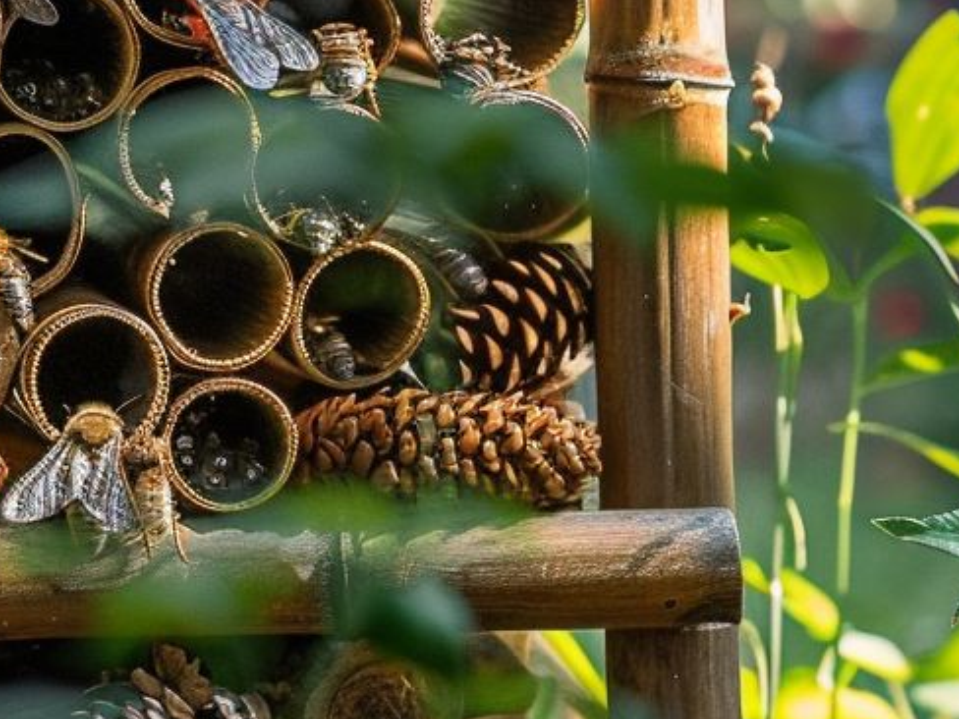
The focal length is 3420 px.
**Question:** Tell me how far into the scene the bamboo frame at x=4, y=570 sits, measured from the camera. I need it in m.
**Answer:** 0.54

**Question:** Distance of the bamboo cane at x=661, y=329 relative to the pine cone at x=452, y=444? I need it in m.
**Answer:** 0.04

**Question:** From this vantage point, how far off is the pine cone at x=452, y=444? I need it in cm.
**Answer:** 56

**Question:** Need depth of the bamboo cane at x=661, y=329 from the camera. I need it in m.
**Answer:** 0.57

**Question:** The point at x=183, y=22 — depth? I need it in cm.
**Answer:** 56

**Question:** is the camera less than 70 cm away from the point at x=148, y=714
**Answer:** Yep

